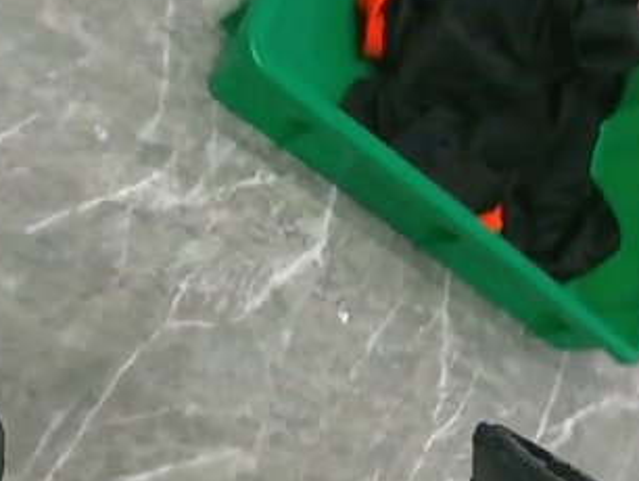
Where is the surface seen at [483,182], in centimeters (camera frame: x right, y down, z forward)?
(10.5, -3.6, 54.2)

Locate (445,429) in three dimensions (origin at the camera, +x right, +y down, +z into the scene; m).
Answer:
(0.082, 0.124, 0.530)

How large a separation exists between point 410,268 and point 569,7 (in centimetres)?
18.2

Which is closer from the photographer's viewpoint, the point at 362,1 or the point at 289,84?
the point at 289,84

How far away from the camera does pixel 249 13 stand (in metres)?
0.415

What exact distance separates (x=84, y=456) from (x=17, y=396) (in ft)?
0.141

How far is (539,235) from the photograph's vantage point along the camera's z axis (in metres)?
0.610

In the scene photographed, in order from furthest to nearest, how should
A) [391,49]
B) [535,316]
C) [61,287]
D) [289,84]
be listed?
[535,316]
[391,49]
[289,84]
[61,287]

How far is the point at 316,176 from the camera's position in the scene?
1.638 feet

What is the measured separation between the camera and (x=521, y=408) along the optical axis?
1.917 feet

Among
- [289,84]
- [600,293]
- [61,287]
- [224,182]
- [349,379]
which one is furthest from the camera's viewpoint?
[600,293]

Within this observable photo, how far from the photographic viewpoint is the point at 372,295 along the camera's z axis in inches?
20.08

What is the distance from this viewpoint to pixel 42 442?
1.171 feet

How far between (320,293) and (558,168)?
226mm

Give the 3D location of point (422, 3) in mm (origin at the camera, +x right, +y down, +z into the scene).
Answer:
(62, -142, 522)

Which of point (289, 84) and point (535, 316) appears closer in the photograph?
point (289, 84)

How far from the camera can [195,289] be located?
427 mm

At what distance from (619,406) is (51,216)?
489 millimetres

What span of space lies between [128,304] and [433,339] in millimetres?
220

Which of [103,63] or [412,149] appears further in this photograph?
[412,149]

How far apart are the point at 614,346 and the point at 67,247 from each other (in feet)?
1.229

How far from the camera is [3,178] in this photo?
1.223 ft

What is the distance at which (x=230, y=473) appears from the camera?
418 millimetres
